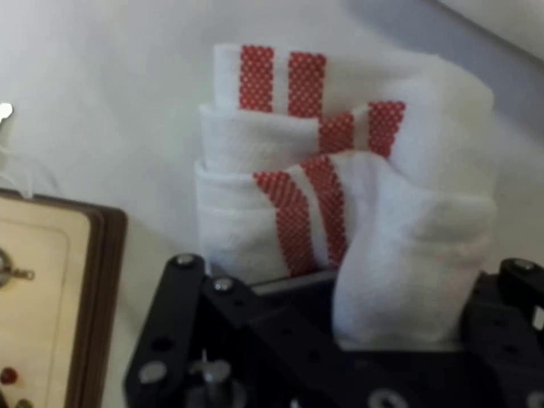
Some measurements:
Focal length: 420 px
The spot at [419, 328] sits 10.7 cm from the camera.
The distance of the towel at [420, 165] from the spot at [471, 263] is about 2.9 cm.
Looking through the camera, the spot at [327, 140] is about 12.7 cm away.
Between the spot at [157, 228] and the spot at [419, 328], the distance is 10.8 cm.
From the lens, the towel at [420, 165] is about 11.0 cm away.
